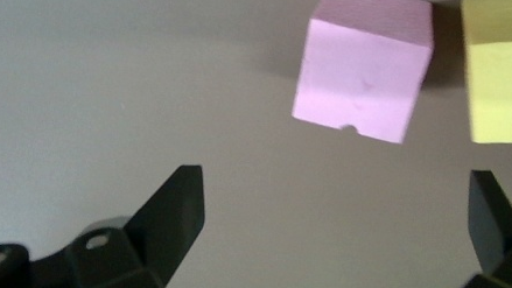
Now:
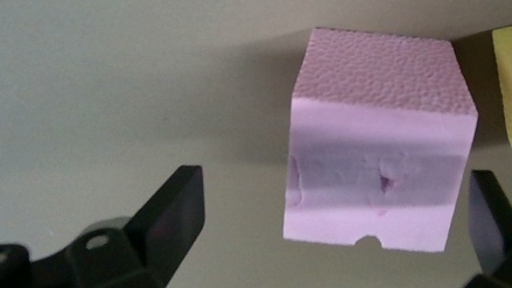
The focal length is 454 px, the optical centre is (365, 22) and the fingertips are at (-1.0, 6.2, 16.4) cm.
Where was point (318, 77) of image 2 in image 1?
[330, 10]
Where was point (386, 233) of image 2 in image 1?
[362, 124]
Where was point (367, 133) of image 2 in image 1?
[357, 50]
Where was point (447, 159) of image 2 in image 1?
[408, 75]
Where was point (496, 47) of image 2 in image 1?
[462, 10]
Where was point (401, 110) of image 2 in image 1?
[382, 37]
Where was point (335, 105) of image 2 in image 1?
[338, 27]
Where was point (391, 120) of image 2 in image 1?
[374, 43]
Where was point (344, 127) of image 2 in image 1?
[342, 43]
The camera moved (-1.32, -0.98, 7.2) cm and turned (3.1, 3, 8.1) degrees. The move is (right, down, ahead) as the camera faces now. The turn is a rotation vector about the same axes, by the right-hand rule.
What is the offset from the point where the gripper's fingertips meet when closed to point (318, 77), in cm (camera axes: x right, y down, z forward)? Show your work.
Match in image 1: (330, 10)
Lens distortion: small
With the camera's turn undone = (330, 10) rotated by (-3.1, -3, -8.1) degrees = (306, 41)
Disparity in y = 41 − 77 = -36 px
Pixels from centre = 41 − 22 = 19 px
Depth = (focal length × move down − pixels from centre × move ahead) ÷ disparity = (454 × (-0.98) − 19 × 7.2) ÷ (-36) = (-444.92 − 136.8) ÷ (-36) = -581.72 ÷ (-36) = 16.2 cm
Right of the camera = (x − centre x) × depth ÷ focal length = (318 − 365) × 16.2 ÷ 454 = -1.7 cm
Down from the camera = (y − centre y) × depth ÷ focal length = (77 − 22) × 16.2 ÷ 454 = 2.0 cm
From the fingertips = (right, down, depth) − fingertips = (-1.7, 2.0, 16.2) − (-1.0, 6.2, 16.4) = (-0.7, -4.2, -0.2) cm
Would the fingertips close on that exact spot? no
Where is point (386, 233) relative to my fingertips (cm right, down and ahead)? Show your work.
Match in image 1: (362, 124)
Lens distortion: small
With the camera's turn undone = (362, 124) rotated by (-3.1, -3, -8.1) degrees = (354, 151)
Disparity in y = 151 − 233 = -82 px
Pixels from centre = 151 − 22 = 129 px
Depth = (focal length × move down − pixels from centre × move ahead) ÷ disparity = (454 × (-0.98) − 129 × 7.2) ÷ (-82) = (-444.92 − 928.8) ÷ (-82) = -1373.72 ÷ (-82) = 16.8 cm
Right of the camera = (x − centre x) × depth ÷ focal length = (386 − 365) × 16.8 ÷ 454 = 0.8 cm
Down from the camera = (y − centre y) × depth ÷ focal length = (233 − 22) × 16.8 ÷ 454 = 7.8 cm
From the fingertips = (right, down, depth) − fingertips = (0.8, 7.8, 16.8) − (-1.0, 6.2, 16.4) = (1.8, 1.6, 0.4) cm
Would the fingertips close on that exact spot? maybe
